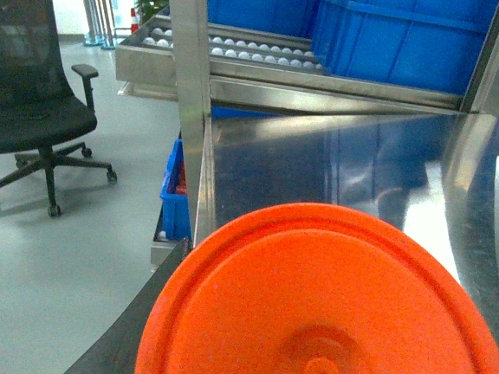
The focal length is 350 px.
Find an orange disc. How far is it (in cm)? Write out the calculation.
Position in the image: (388, 308)
Endpoints: (164, 288), (462, 288)
Span in pixels = 462 - 164 = 298 px
Actual span: about 6.0 cm
Depth = focal length * actual span / span in pixels = 350 * 6.0 / 298 = 7.0 cm
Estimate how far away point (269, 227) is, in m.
0.073
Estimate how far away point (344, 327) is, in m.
0.071
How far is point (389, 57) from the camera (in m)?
0.783
